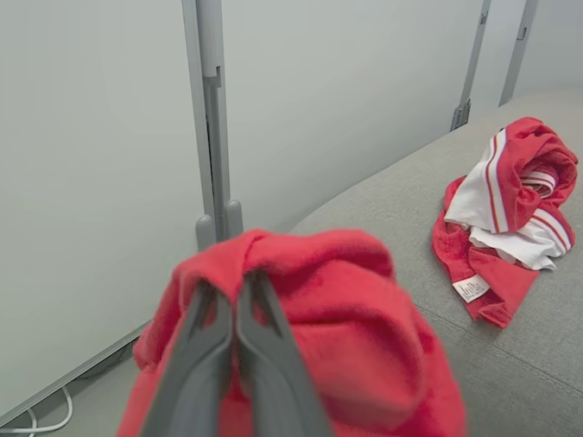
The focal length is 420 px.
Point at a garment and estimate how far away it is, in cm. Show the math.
Pixel: (503, 231)
Edges: (458, 179), (553, 258)
Span in pixels = √((553 - 458)² + (258 - 179)²) = 124 px
Physical span ≈ 12.6 cm
Depth = focal length · physical span / span in pixels = 420 · 12.6 / 124 = 42.7 cm
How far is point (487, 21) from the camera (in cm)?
129.2
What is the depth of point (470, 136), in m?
0.775
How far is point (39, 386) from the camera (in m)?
0.685
